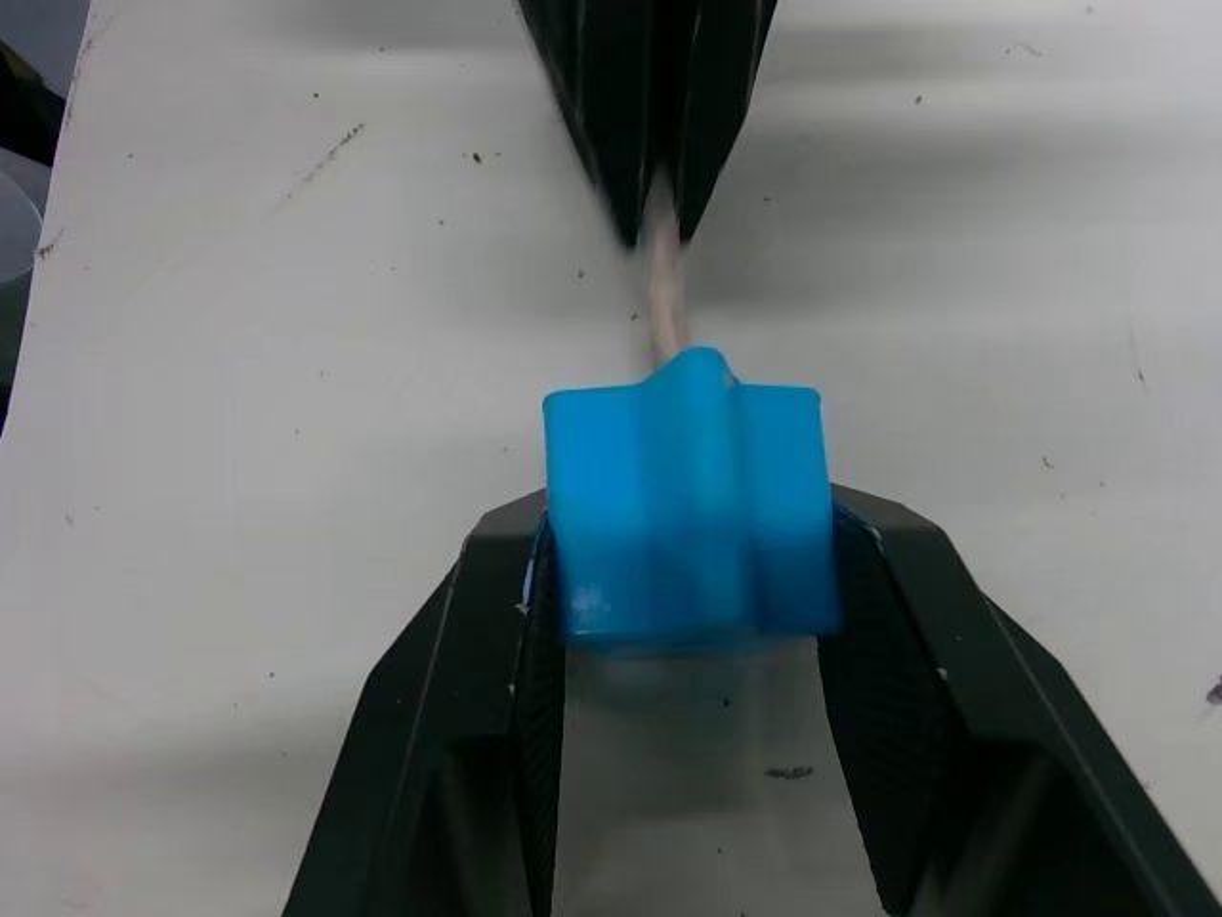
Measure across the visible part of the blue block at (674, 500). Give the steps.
Actual size ≈ 3.0 cm
Endpoints: (548, 515), (827, 482)
Size in pixels = sqrt((827 - 548)^2 + (515 - 482)^2) = 281 px
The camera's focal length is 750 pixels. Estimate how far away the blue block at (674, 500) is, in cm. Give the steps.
Depth = focal length * actual size / size in pixels = 750 * 3.0 / 281 = 8.0 cm
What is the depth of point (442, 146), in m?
0.123
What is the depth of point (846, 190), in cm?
12.1
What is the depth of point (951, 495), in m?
0.105
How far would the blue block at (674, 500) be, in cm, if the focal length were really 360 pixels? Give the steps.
Depth = focal length * actual size / size in pixels = 360 * 3.0 / 281 = 3.8 cm
